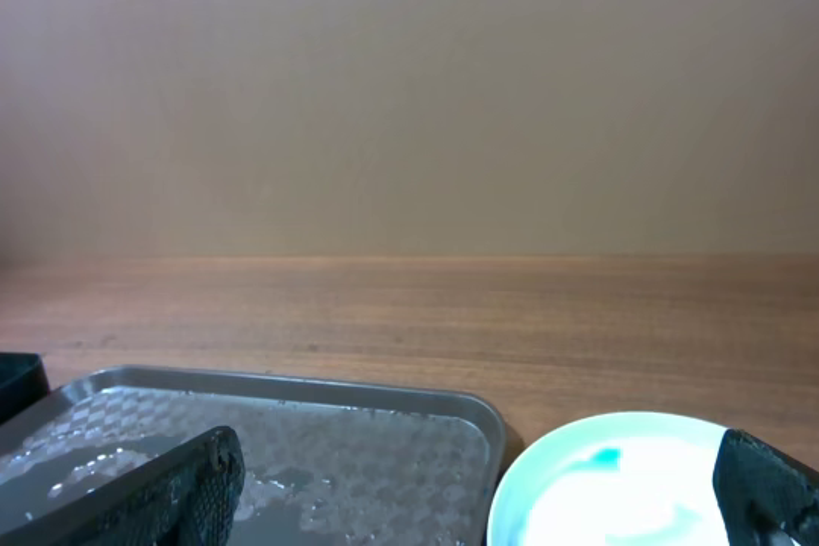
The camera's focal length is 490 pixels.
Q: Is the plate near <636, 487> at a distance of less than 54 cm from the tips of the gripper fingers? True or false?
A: True.
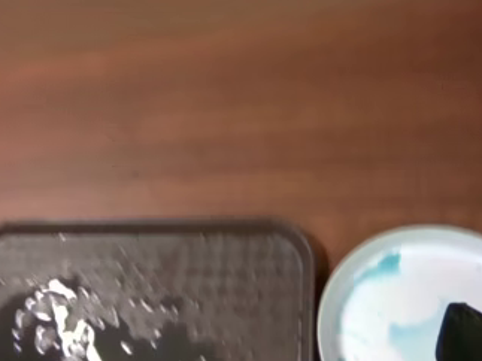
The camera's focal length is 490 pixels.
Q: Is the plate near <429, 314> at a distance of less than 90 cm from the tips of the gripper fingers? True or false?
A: True.
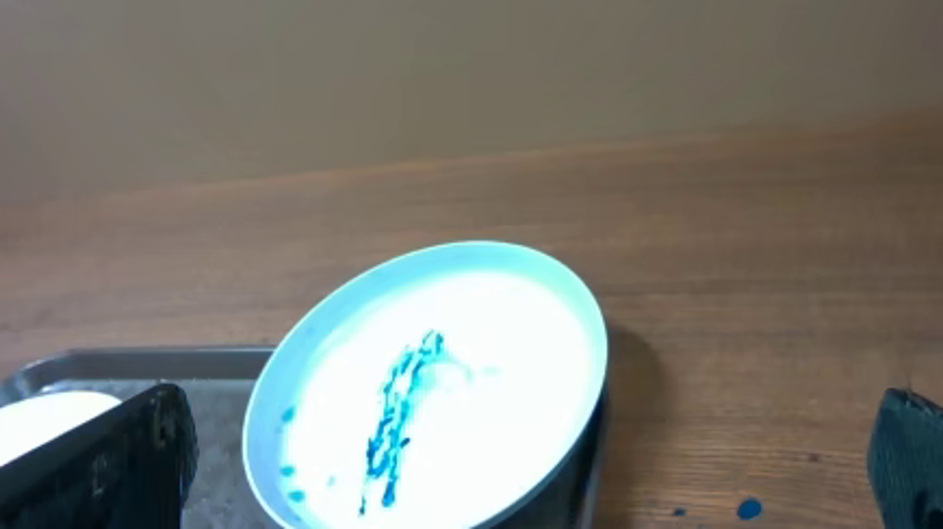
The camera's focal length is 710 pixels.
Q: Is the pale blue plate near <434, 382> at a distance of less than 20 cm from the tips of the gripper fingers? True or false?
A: False.
